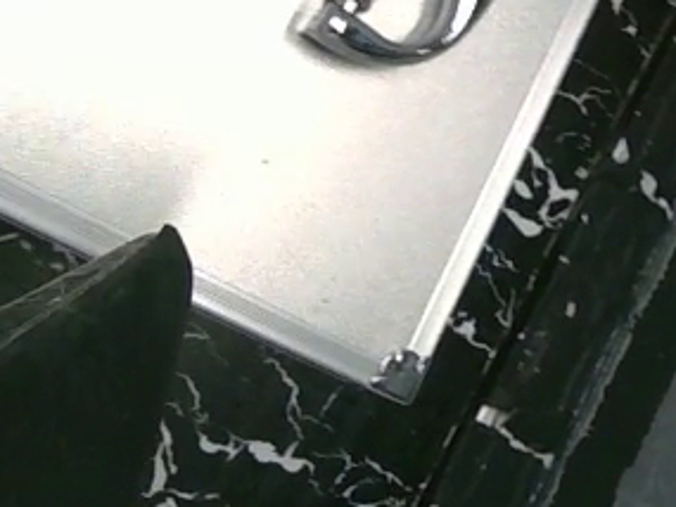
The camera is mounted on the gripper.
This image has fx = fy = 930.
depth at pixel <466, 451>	49.4 cm
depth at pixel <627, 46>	51.0 cm
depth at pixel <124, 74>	22.8 cm
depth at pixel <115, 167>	22.9 cm
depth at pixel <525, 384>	50.9 cm
